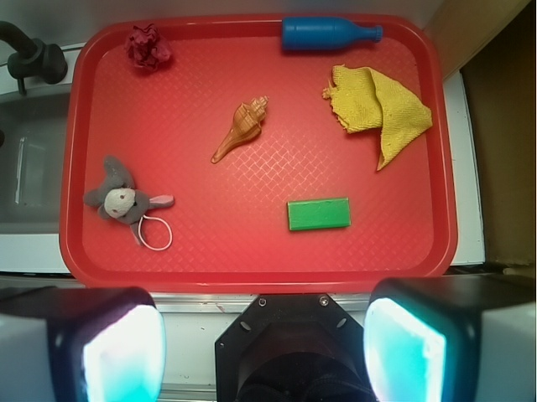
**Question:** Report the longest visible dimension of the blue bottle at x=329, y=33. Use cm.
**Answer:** Probably 10.7 cm.

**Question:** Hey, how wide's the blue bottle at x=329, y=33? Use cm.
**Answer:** Around 3.3 cm, I'd say.

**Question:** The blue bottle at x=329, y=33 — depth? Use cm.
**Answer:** Roughly 28.1 cm.

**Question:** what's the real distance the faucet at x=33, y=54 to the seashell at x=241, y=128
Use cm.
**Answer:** 25.8 cm

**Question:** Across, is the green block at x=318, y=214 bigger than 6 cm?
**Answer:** No

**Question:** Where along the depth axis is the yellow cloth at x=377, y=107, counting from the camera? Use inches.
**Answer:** The yellow cloth at x=377, y=107 sits about 10.9 in away.

